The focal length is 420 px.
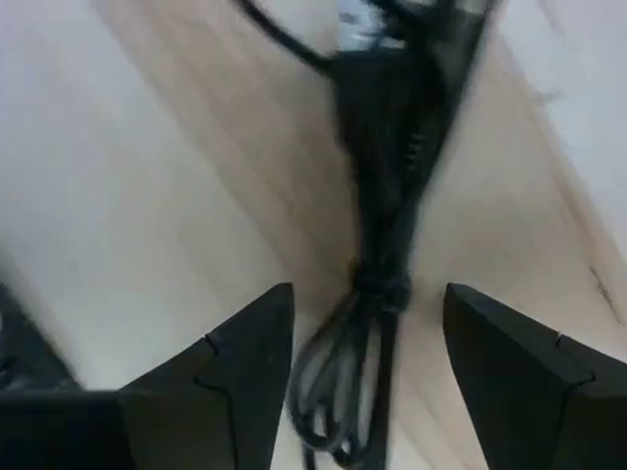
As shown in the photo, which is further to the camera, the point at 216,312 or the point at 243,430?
the point at 216,312

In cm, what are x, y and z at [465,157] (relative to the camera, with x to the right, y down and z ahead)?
(3.4, -1.7, 9.3)

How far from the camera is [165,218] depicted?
4.01 inches

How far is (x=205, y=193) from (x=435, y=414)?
0.258 ft

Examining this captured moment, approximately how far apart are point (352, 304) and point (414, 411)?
0.109 ft

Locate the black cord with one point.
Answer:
(380, 196)

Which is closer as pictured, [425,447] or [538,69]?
[538,69]

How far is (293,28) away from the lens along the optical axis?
9.1cm

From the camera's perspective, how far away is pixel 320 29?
3.57 inches

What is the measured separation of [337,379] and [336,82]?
0.228 feet

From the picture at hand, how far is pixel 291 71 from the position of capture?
0.093 m

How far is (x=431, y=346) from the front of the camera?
10.3 cm

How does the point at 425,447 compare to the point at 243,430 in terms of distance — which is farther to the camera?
the point at 425,447

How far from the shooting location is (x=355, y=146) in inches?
3.71

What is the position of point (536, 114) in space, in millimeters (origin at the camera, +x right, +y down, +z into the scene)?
(48, -26, 89)

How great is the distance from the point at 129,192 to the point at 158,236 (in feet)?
0.040

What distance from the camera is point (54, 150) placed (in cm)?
10.2

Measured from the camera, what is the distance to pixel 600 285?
95mm
